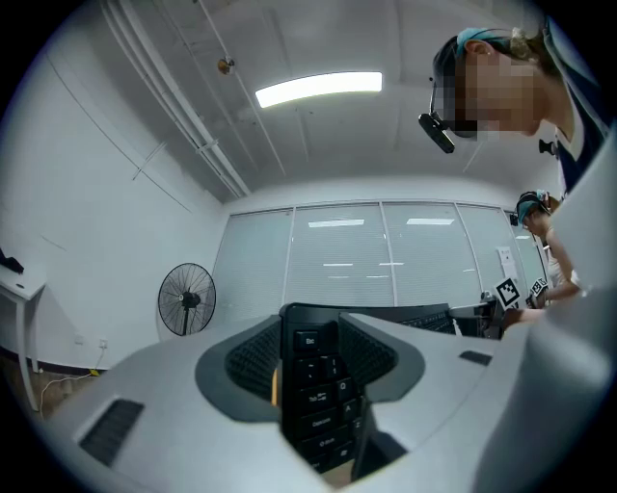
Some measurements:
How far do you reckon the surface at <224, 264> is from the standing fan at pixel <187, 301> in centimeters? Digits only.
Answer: 65
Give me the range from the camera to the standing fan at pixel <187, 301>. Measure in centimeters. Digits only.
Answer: 118
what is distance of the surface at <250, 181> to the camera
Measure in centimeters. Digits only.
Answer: 224
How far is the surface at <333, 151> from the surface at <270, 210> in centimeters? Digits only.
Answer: 148
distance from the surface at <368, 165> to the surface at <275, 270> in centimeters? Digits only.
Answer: 197
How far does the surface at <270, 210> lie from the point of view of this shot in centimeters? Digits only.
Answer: 190
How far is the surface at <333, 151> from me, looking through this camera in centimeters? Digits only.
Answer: 218
